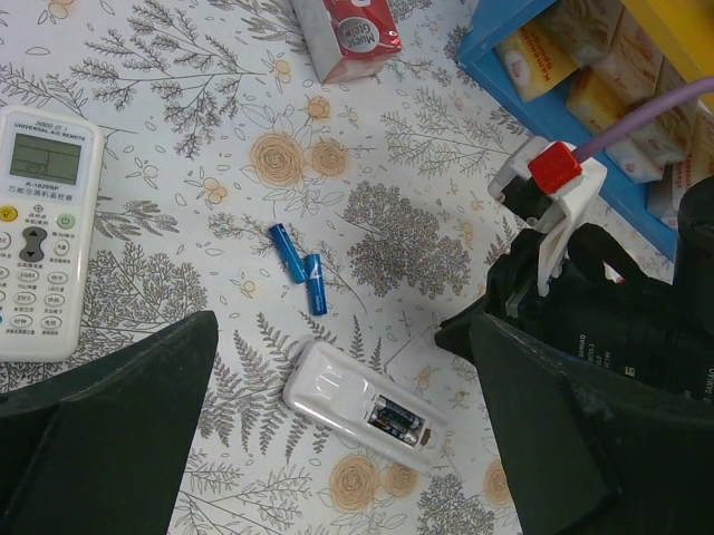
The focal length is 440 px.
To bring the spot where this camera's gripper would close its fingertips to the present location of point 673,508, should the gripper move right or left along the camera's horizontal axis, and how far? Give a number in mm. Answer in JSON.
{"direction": "right", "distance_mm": 48}

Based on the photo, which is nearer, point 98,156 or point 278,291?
point 98,156

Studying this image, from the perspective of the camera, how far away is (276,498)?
28.5 cm

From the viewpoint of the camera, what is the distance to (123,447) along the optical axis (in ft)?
0.29

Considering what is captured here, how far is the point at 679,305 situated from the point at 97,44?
0.35 metres

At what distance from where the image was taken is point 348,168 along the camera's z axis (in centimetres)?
33.7

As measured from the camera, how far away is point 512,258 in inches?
10.20

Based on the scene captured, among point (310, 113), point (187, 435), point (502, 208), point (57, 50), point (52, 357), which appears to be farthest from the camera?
point (502, 208)

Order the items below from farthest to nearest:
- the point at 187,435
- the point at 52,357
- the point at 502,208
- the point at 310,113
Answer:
the point at 502,208
the point at 310,113
the point at 52,357
the point at 187,435

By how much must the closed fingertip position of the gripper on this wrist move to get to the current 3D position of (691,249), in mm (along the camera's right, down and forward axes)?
(141, -27, 27)

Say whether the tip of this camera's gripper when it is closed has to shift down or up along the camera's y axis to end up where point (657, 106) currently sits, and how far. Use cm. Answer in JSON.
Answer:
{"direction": "up", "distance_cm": 8.8}

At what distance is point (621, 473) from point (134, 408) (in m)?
0.09

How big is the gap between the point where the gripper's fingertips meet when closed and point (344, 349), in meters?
0.17

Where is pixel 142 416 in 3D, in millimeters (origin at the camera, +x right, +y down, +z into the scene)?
(-46, 33, 98)

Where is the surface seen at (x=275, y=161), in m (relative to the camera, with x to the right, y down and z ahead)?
(-0.052, -0.078, 0.310)

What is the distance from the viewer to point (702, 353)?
202 millimetres

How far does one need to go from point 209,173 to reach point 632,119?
0.24 metres

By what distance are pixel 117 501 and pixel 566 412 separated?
0.302 ft

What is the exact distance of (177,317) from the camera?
269 mm

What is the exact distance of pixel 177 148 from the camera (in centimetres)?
27.9

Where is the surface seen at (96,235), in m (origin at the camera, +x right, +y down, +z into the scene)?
(-0.147, -0.021, 0.253)

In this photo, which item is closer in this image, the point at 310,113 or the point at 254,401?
the point at 254,401

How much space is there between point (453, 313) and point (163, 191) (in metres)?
0.24

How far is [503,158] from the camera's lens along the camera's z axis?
420mm

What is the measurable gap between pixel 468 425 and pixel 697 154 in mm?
391

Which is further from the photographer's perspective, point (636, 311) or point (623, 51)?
point (623, 51)

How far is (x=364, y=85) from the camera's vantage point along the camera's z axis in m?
0.35
